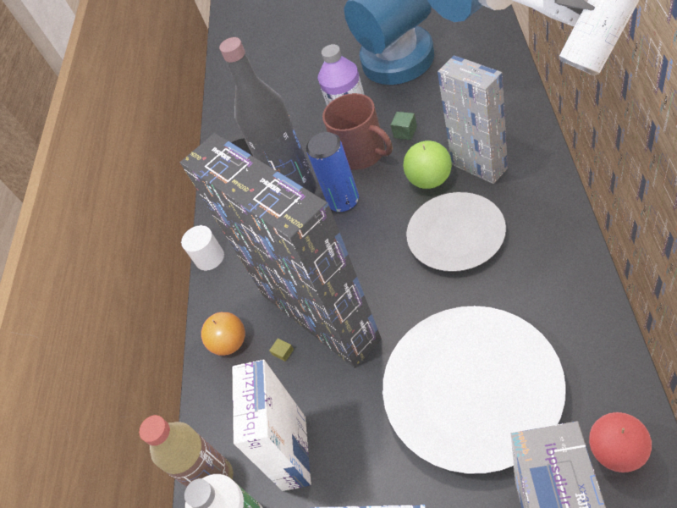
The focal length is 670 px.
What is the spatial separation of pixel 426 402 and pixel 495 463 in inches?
4.64

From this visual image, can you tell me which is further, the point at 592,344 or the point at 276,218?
the point at 592,344

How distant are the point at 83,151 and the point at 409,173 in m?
0.593

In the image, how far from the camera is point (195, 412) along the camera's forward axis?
934 millimetres

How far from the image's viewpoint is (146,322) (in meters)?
1.312

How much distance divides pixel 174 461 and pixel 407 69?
0.779m

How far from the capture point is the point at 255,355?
0.964 meters

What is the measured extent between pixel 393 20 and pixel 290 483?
0.757 m

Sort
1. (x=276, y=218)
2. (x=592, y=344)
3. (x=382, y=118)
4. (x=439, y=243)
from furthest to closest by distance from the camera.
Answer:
(x=382, y=118) → (x=439, y=243) → (x=592, y=344) → (x=276, y=218)

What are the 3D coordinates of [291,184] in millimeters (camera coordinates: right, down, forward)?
(-51, -75, 721)

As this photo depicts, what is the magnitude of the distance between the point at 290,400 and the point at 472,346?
0.250 meters

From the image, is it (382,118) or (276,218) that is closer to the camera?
(276,218)

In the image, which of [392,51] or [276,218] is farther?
[392,51]

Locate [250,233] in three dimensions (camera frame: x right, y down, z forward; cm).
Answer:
(-10.4, -2.4, 78.7)

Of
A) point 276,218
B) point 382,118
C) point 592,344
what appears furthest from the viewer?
point 382,118

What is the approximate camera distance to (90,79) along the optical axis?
1.288 metres

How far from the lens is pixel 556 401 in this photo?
80.2 cm

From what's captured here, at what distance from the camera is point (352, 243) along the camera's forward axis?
1.040 meters

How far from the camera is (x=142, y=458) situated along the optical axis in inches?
46.78

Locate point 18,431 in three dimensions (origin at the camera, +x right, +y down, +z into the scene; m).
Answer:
(-0.420, 0.233, 0.880)

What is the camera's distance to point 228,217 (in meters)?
0.807

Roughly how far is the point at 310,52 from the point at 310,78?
3.19 inches

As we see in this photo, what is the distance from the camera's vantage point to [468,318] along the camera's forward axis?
0.897 metres
